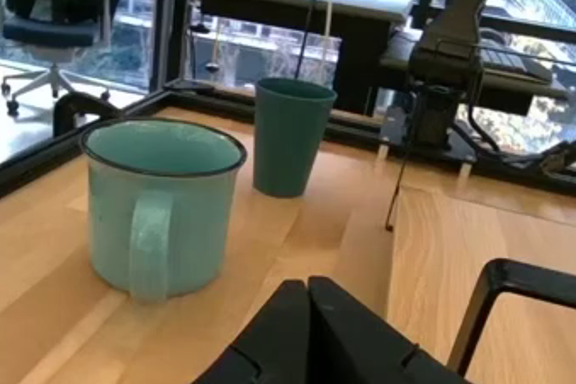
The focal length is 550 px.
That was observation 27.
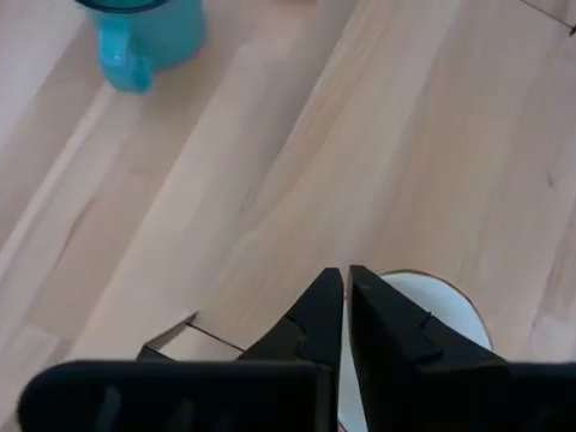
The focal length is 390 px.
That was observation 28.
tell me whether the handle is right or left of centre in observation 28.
left
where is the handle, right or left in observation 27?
left
